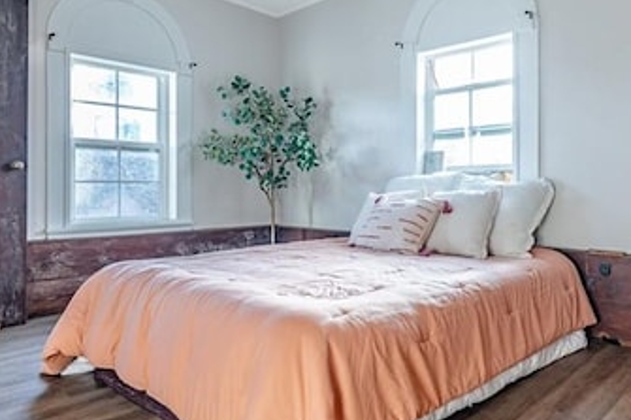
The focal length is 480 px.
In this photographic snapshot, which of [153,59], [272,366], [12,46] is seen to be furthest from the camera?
[153,59]

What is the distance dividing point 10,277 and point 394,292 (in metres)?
2.84

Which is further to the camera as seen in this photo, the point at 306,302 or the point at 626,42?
the point at 626,42

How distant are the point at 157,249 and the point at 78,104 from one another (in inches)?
50.1

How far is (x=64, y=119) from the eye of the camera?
3.68m

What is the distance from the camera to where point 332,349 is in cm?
140

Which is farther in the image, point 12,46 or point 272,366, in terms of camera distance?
point 12,46

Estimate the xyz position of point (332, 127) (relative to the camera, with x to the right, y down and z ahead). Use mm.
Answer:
(182, -782, 4489)

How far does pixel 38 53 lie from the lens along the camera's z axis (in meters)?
3.55

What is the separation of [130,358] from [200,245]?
7.85 ft

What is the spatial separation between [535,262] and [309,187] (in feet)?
8.40

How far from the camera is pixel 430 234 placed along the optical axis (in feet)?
9.49

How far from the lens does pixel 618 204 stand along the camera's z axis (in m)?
2.69

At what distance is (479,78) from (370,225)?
4.52 ft

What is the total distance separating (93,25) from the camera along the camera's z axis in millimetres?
3768

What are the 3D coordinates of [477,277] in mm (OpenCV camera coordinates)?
(748, 306, 2161)

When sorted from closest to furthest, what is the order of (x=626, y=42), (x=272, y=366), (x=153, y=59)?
(x=272, y=366) < (x=626, y=42) < (x=153, y=59)

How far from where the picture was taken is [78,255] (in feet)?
12.4

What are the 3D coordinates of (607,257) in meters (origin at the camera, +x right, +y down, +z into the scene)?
(1.74, 0.28, 2.72)

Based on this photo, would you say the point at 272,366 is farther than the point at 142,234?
No

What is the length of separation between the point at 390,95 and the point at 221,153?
1.56 m

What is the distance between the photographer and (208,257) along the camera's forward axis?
268 centimetres

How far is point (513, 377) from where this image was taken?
7.44 ft
